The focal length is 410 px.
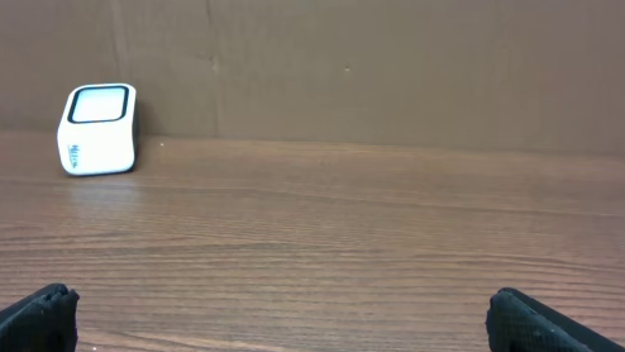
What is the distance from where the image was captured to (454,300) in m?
0.35

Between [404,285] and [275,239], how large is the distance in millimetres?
132

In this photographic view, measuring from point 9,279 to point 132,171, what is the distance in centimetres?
20.7

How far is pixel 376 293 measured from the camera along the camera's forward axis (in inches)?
14.05

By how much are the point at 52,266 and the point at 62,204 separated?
115 mm

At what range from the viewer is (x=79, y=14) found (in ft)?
1.84

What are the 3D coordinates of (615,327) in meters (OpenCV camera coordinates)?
(0.236, 0.118, 0.336)

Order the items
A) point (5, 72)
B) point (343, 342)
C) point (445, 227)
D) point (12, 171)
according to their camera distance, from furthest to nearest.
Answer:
point (5, 72), point (12, 171), point (445, 227), point (343, 342)

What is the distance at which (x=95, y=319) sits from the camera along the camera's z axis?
318mm

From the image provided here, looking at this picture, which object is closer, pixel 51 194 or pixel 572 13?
pixel 51 194

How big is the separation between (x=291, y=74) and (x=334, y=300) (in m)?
0.35

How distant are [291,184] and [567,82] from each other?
407 mm

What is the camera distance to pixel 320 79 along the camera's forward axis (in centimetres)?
58.9

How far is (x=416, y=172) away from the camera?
554mm

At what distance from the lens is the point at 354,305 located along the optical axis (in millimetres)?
344

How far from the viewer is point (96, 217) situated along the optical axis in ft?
1.44

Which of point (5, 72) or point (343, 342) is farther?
point (5, 72)

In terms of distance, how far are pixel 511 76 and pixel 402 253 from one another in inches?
13.04

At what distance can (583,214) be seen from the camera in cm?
47.7

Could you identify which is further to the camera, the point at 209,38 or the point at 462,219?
the point at 209,38

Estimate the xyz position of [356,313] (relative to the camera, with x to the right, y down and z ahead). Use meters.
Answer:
(0.034, 0.110, 0.336)

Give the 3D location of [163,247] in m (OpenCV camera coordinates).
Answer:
(-0.146, 0.070, 0.398)

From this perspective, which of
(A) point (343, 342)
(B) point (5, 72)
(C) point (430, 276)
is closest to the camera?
(A) point (343, 342)
